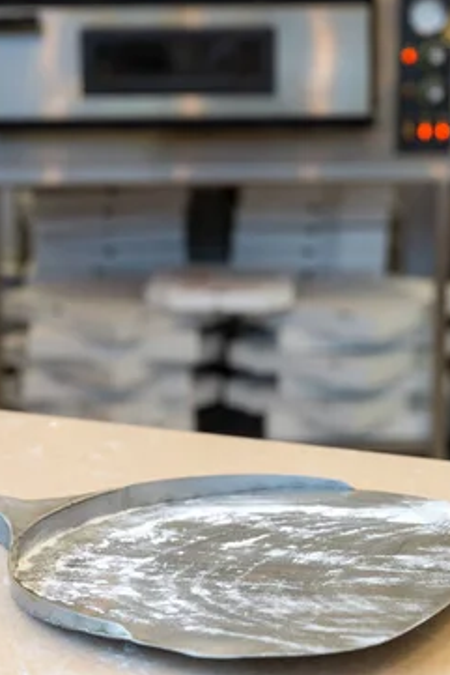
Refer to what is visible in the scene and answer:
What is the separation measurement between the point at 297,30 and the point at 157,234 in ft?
1.83

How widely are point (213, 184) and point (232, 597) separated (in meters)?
2.35

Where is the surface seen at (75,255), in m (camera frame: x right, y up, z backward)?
(-0.33, 0.18, -3.18)

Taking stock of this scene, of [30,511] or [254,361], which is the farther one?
[254,361]

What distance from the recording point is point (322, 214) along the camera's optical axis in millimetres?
3183

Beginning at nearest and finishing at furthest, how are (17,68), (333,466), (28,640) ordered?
(28,640) < (333,466) < (17,68)

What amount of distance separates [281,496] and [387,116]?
2235 millimetres

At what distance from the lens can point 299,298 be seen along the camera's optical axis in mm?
3054

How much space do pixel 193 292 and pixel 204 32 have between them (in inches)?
21.2

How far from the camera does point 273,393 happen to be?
3.07 m

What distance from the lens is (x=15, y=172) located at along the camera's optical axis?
2.98 metres

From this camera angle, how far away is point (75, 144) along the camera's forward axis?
9.78 feet

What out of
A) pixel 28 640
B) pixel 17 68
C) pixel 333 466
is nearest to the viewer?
pixel 28 640

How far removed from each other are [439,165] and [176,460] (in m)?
2.14

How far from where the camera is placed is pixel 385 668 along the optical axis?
2.11 ft

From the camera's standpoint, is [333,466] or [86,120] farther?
[86,120]

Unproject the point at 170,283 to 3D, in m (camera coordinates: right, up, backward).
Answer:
(-0.11, 0.11, -3.04)

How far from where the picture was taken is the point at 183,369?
3.07 meters

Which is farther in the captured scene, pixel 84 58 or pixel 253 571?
pixel 84 58

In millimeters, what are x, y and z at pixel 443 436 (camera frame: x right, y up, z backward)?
(466, -211, -3083)

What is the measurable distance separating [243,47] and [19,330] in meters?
1.03

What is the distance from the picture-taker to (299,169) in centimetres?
300

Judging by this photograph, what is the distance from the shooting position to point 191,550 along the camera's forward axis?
756 millimetres
